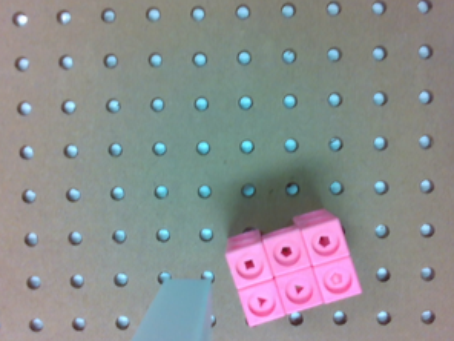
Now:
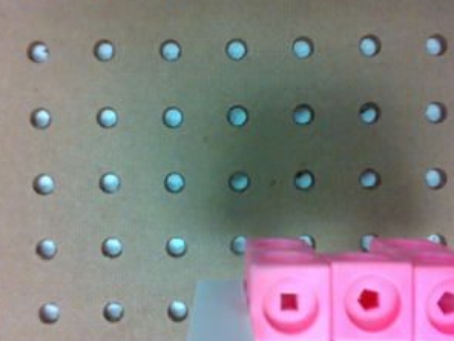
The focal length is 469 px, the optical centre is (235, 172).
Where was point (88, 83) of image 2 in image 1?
[146, 126]
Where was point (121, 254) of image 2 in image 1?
[169, 239]
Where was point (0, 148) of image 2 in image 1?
[88, 169]
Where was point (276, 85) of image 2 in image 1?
[273, 125]
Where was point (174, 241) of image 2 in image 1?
[204, 231]
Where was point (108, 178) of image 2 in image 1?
[159, 189]
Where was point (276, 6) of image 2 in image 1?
[272, 73]
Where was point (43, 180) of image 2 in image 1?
[117, 190]
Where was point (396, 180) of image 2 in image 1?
[354, 189]
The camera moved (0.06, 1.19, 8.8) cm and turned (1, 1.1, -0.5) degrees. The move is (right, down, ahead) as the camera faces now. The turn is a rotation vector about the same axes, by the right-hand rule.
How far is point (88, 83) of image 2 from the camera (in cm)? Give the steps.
Match in image 1: (146, 126)
Lens distortion: small
With the camera's turn undone = (146, 126) rotated by (-1, -1.1, 0.5) degrees = (137, 133)
Shift in y = 133 - 83 = 50 px
Pixels from centre = 133 - 172 = -39 px
Depth = (focal length × move down - pixels from centre × move ahead) / shift = (469 × 1.19 - (-39) × 8.8) / 50 = (558.11 - (-343.2)) / 50 = 901.31 / 50 = 18.0 cm
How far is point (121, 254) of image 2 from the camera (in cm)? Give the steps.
Match in image 1: (169, 239)
Lens distortion: small
With the camera's turn undone = (169, 239) rotated by (-1, -1.1, 0.5) degrees = (159, 247)
Shift in x = 159 - 121 = 38 px
Pixels from centre = 159 - 235 = -76 px
Depth = (focal length × move right - pixels from centre × move ahead) / shift = (469 × 0.06 - (-76) × 8.8) / 38 = (28.14 - (-668.8)) / 38 = 696.94 / 38 = 18.3 cm
